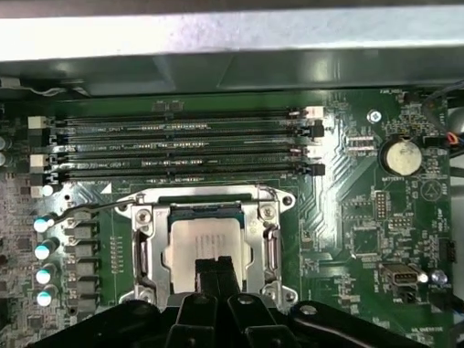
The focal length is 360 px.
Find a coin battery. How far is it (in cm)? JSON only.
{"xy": [402, 155], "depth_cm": 20.2}
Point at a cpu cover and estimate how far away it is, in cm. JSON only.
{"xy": [143, 238], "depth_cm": 20.5}
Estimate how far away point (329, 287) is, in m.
0.21
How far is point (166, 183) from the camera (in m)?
0.21
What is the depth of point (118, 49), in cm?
5.9
